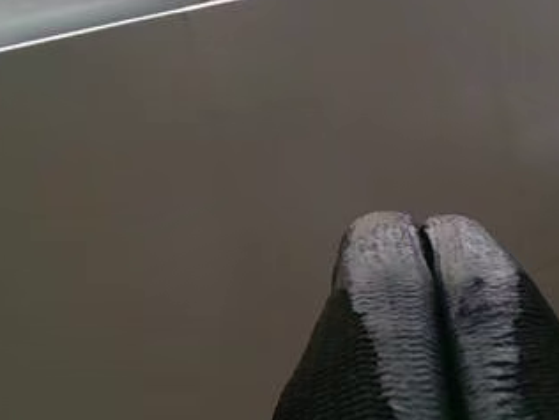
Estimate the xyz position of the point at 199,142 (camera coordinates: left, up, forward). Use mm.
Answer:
(49, 41, 438)

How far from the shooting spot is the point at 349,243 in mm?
87

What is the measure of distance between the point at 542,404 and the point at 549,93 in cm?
45.9

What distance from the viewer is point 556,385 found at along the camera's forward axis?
62 mm

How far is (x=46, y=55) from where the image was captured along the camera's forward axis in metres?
0.411

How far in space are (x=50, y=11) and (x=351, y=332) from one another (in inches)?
18.05

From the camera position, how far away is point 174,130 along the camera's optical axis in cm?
43.4

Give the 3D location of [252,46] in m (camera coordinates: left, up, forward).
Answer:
(0.017, 0.098, 0.430)

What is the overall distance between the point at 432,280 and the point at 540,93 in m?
0.439

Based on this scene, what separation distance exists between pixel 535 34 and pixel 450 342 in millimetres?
445

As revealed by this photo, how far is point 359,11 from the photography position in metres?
0.436

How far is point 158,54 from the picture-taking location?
0.421m

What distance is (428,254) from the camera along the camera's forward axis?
0.083 meters

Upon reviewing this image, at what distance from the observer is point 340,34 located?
438 mm

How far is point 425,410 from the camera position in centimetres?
6.1

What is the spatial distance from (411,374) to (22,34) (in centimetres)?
46.7

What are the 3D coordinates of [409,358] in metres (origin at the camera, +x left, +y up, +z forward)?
(-0.012, -0.014, 0.065)
